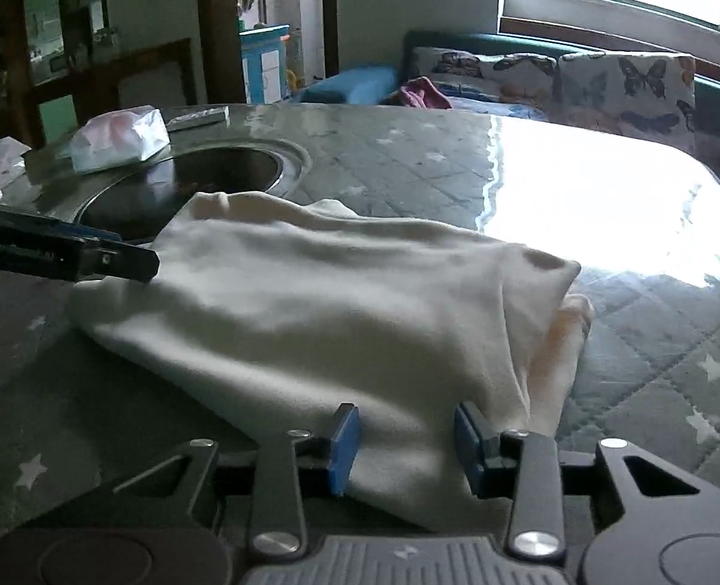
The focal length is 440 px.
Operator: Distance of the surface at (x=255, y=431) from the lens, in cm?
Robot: In camera coordinates, the surface at (x=255, y=431) has a depth of 17.2 cm.
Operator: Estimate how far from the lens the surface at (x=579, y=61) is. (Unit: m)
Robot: The depth of the surface at (x=579, y=61) is 1.483 m.
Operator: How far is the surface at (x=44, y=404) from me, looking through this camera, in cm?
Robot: The surface at (x=44, y=404) has a depth from the camera of 20.2 cm.
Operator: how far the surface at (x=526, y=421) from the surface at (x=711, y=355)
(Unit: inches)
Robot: The actual distance between the surface at (x=526, y=421) and the surface at (x=711, y=355) is close to 5.8 in.
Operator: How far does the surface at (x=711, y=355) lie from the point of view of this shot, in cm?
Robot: The z-distance from the camera to the surface at (x=711, y=355) is 19.8 cm.
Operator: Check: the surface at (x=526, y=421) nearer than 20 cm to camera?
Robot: Yes
